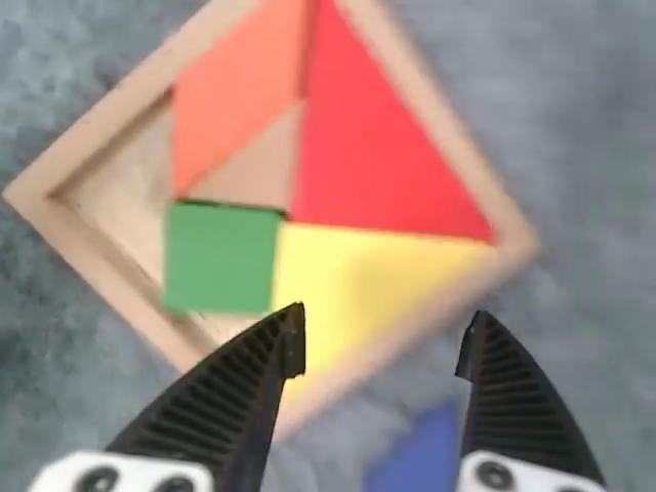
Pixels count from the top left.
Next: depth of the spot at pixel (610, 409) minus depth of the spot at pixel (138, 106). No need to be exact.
46 mm

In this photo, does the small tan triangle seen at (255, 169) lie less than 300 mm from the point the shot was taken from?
yes

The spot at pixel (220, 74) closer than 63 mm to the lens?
no

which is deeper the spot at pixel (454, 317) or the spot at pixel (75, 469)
the spot at pixel (454, 317)

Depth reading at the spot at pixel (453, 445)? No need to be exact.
179 mm

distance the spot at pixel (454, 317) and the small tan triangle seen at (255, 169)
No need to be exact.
92 mm

